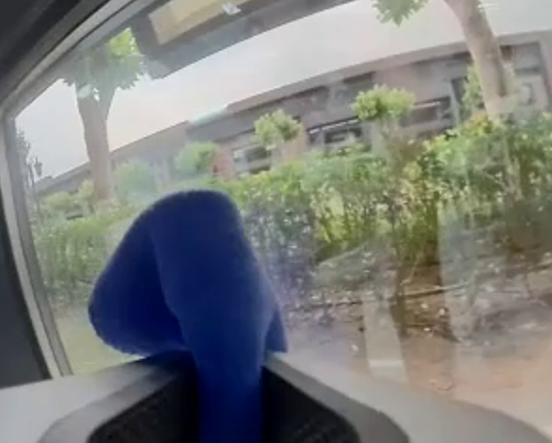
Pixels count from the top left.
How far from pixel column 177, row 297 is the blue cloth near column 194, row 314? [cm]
0.9 centimeters
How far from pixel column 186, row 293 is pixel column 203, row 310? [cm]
0.8 centimeters
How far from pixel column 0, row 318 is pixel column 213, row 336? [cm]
29.4 centimeters
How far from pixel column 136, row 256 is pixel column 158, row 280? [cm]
1.3 centimeters
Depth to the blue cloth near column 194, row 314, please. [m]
0.090 meters
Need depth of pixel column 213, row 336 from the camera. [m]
0.087 meters
